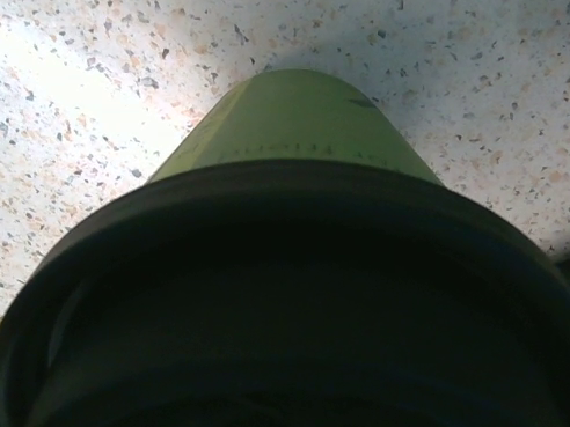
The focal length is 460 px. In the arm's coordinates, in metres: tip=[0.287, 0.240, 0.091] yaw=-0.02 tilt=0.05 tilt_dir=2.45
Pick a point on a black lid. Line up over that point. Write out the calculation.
Black lid: pixel (298, 310)
Spot straight below the gripper: (283, 165)
Gap right in the image ≈ 0.003 m
Gap up in the image ≈ 0.038 m (measured in the arm's xy plane; from this camera angle, the point appears below the landing spot)
Image right, in the arm's axes = (cos(yaw), sin(yaw)) = (cos(-0.02), sin(-0.02)) = (1.000, -0.020)
Image up, in the arm's axes = (-sin(yaw), cos(yaw)) = (0.020, 1.000)
Move = gap right × image right + gap up × image up = 0.003 × (1.000, -0.020) + 0.038 × (0.020, 1.000) = (0.004, 0.038) m
Goal = tip + move = (0.287, 0.240) + (0.004, 0.038) = (0.291, 0.278) m
Distance to move = √(0.004² + 0.038²) = 0.038 m
Lined up before moving (within 0.02 m)? 0.038 ≥ 0.02, so no
